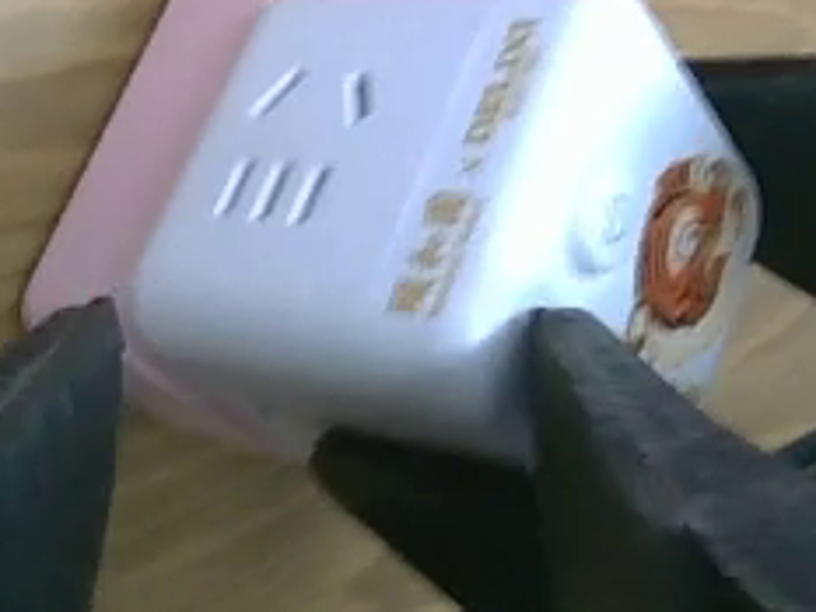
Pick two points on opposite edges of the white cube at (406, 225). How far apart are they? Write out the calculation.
Actual span ~ 8.2 cm
Endpoints: (155, 225), (758, 225)
Span in pixels = 758 - 155 = 603 px
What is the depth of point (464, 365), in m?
0.15
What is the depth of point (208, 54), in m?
0.20
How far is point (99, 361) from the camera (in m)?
0.13
